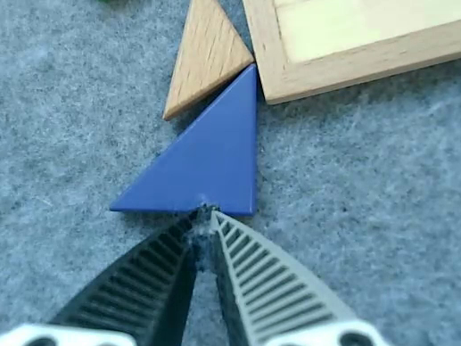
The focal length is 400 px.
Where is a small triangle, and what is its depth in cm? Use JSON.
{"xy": [205, 51], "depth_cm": 12.5}
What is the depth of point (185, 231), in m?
0.114
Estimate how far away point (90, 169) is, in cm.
13.8
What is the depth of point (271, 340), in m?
0.072
